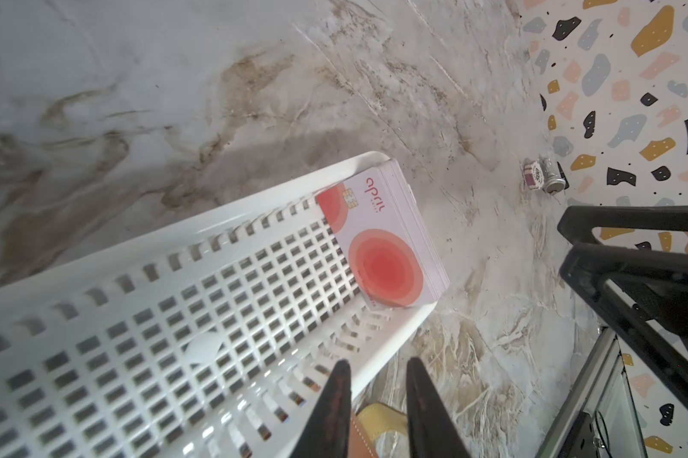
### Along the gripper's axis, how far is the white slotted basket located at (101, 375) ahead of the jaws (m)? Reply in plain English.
0.020 metres forward.

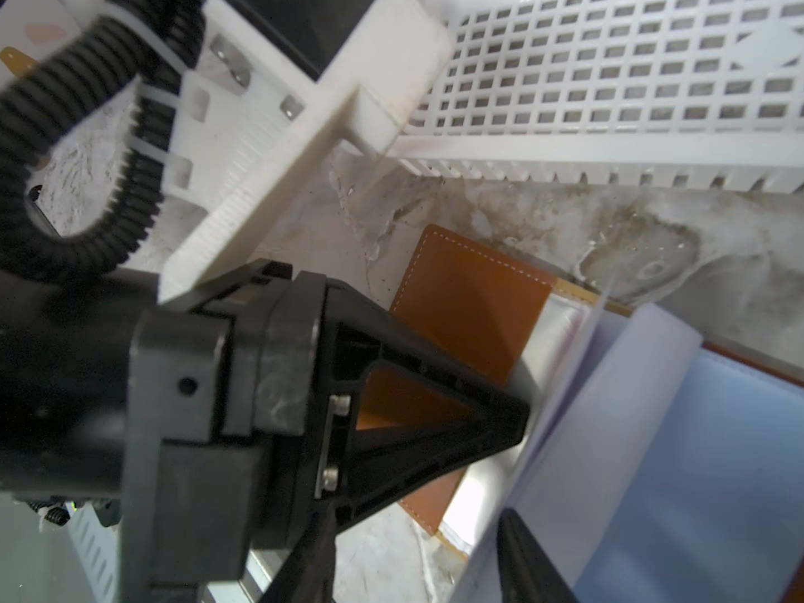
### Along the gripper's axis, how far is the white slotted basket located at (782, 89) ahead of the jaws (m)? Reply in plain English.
0.069 metres forward.

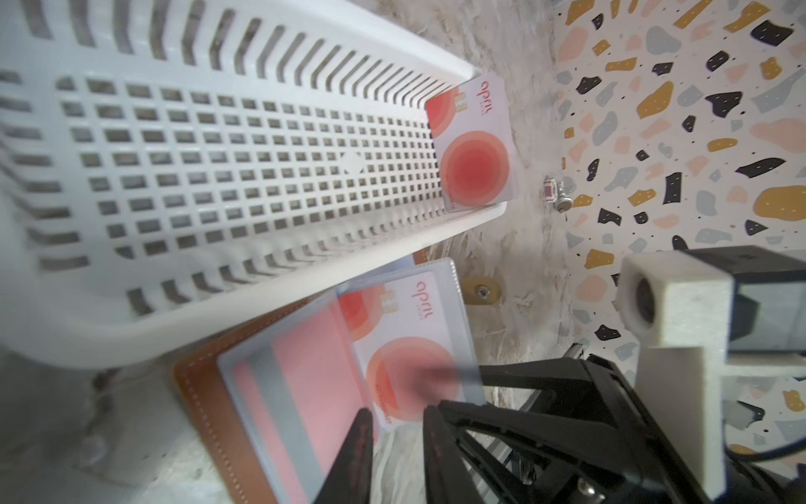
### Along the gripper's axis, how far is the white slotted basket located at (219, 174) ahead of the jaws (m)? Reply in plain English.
0.064 metres forward.

